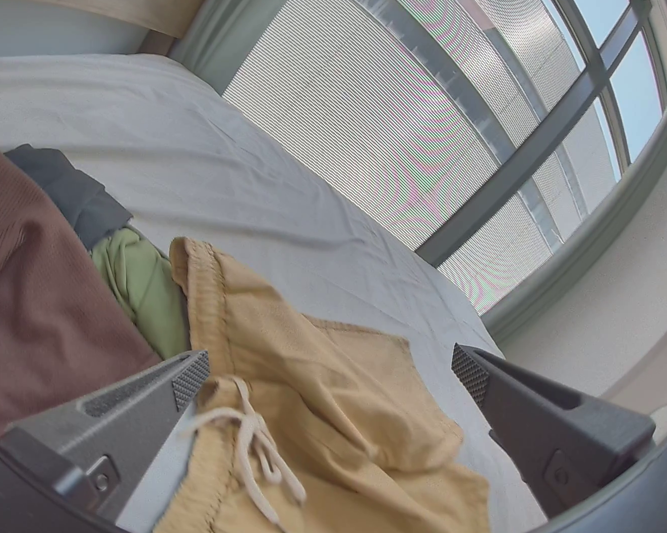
nearer to lens (the point at (499, 168) / the point at (197, 77))	The point at (197, 77)
the point at (383, 448) distance from viewpoint	248 millimeters
the point at (288, 117) observed depth	979 millimeters
the point at (406, 242) or the point at (312, 215) in front	The point at (312, 215)
depth reading for the point at (493, 223)	1353 millimeters
Distance (the point at (406, 242), the point at (493, 223))	525 millimeters
straight-line distance the point at (312, 215) to the point at (383, 448)	519 millimeters
